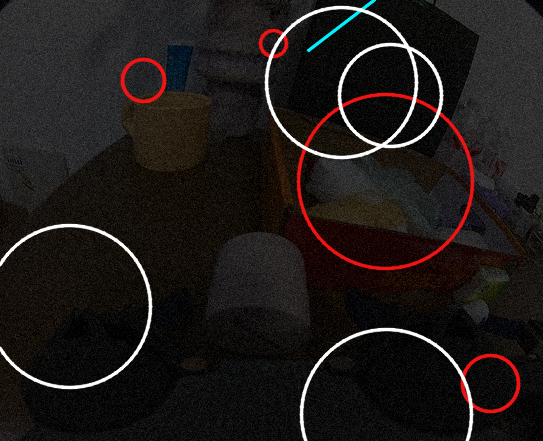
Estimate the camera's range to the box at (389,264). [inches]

6.6 in

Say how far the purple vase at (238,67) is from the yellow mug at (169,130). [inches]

5.8 in

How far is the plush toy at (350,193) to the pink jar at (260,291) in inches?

5.6 in

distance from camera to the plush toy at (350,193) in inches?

8.3 in

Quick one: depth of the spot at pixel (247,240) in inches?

5.2 in

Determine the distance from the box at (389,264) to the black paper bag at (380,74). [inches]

11.1 in

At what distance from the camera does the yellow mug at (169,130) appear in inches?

9.3 in

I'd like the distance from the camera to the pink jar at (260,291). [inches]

4.2 in

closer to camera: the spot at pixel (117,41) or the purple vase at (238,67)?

The purple vase at (238,67)

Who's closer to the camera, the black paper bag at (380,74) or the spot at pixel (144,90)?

The black paper bag at (380,74)

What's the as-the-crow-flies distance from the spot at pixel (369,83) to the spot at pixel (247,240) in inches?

12.2 in

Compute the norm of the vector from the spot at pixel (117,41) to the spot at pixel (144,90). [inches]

5.6 in

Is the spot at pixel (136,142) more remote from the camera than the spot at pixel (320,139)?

No

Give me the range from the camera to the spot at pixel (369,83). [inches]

11.7 in

